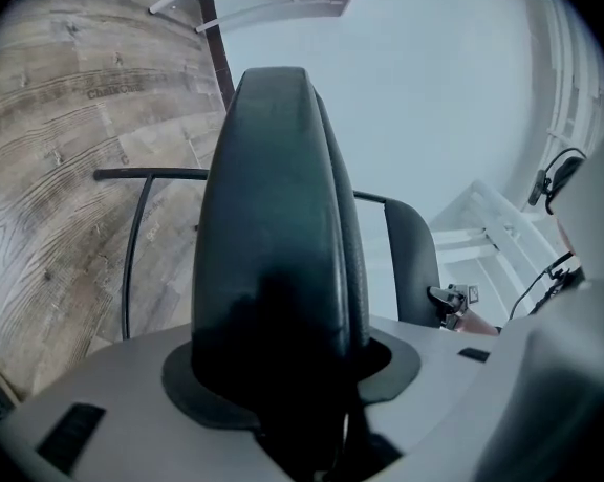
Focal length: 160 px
[request] Tell me the distance from the viewpoint to the surface at column 378, row 191. Measure in meters. Digits only.
[reply] 1.180
[request] How far does the camera sit from the surface at column 181, row 322 in meters? Digits only.
[reply] 0.435
[request] How far is the surface at column 357, row 147 from me, looking through this camera in meters? Digits only.
[reply] 0.950
[request] What's the range from the camera to the surface at column 199, row 264 in meters? Digits only.
[reply] 0.062
[request] How distant is the surface at column 255, row 227 from the surface at column 181, row 322 in meters? Digits only.
[reply] 0.616
